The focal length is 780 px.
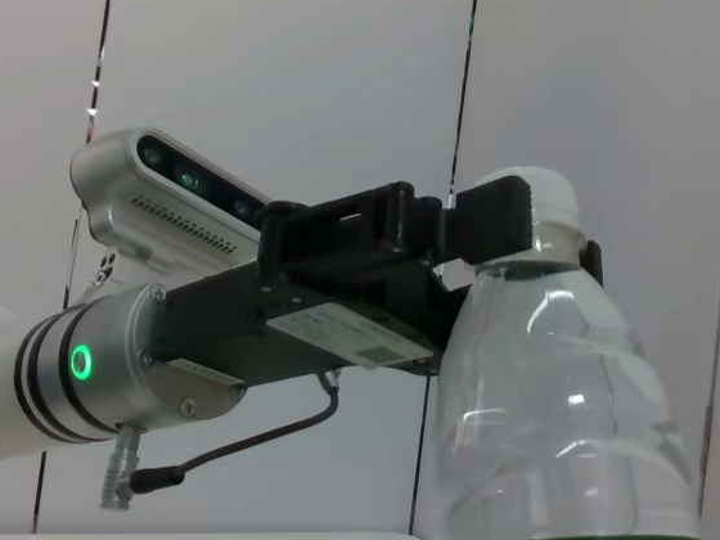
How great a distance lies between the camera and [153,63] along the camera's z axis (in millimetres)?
777

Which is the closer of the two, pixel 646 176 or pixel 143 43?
pixel 646 176

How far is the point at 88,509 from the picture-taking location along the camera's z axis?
30.17 inches

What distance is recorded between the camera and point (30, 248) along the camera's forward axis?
74.1 cm

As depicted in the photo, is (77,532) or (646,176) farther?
(77,532)

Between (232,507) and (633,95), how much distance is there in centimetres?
56.1

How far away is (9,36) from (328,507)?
1.864 ft

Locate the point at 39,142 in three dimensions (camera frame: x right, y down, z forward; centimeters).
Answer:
(-29.9, -11.9, 74.2)

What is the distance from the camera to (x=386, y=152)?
0.867 metres

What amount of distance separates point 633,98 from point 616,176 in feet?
0.221

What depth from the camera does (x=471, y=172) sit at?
0.877 m

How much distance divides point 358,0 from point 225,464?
0.514 metres

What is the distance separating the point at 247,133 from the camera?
2.659 feet

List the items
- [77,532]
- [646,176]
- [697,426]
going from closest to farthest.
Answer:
[697,426], [646,176], [77,532]

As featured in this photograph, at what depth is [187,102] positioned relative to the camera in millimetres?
788

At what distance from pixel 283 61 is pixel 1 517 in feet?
1.712

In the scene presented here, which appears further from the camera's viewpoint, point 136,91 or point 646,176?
point 136,91

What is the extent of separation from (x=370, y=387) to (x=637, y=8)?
46.7 cm

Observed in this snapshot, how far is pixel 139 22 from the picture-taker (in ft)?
2.529

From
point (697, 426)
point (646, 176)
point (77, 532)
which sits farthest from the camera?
point (77, 532)

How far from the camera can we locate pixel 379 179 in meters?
0.866

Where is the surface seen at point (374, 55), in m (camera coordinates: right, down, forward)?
(0.016, -0.235, 0.859)

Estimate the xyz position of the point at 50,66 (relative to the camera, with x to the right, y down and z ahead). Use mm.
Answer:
(-289, -191, 744)
